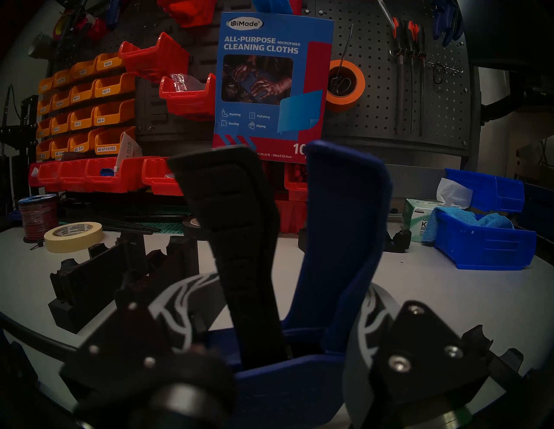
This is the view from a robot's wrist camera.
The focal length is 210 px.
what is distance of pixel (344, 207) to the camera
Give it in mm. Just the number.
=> 69
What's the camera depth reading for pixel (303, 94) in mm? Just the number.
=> 319
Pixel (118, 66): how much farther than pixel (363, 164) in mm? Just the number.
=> 376
